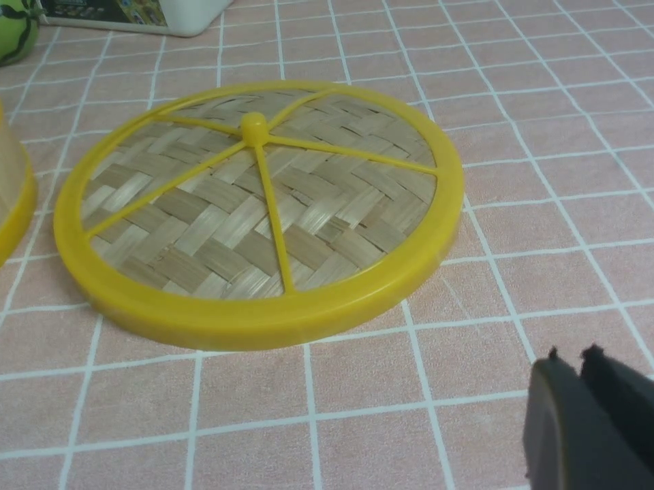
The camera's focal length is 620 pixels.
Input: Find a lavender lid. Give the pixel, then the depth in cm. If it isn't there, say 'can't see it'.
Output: can't see it
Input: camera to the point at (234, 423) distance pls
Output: I'd say 25 cm.
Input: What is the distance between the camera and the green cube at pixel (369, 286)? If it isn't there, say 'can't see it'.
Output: can't see it
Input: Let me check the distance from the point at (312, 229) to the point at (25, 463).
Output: Approximately 16 cm.
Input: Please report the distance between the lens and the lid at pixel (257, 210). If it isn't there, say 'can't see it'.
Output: Close to 32 cm.
